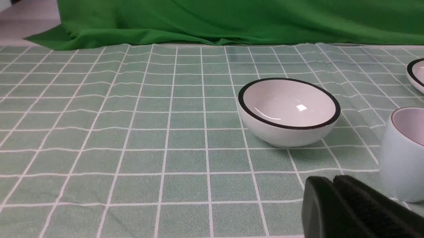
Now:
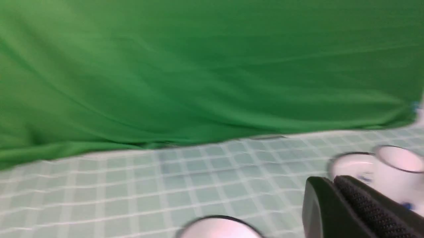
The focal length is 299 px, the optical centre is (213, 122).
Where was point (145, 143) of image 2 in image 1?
[218, 39]
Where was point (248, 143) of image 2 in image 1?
[321, 46]
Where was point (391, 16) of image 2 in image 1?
out of view
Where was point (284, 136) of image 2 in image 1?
[362, 45]
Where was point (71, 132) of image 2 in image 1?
[151, 19]
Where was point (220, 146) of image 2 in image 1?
[291, 46]
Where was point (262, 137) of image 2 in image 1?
[337, 43]
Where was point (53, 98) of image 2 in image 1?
out of view
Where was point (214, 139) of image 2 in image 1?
[285, 41]
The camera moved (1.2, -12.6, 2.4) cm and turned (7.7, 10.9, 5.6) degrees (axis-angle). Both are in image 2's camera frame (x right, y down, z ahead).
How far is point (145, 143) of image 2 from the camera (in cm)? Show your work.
In image 1: (218, 39)
Lens distortion: small
Without the rotation = (218, 39) rotated by (-7.7, -10.9, -5.6) degrees = (155, 83)
Disparity in y = 83 - 143 = -60 px
Pixels from centre = 83 - 122 = -39 px
Depth = (focal length · move down - pixels from centre · move ahead) / disparity = (299 · (-12.6) - (-39) · 2.4) / (-60) = (-3767.4 - (-93.6)) / (-60) = -3673.8 / (-60) = 61.2 cm
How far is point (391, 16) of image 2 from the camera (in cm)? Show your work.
In image 1: out of view, so can't triangulate
Depth by eye ≈ 62.0 cm
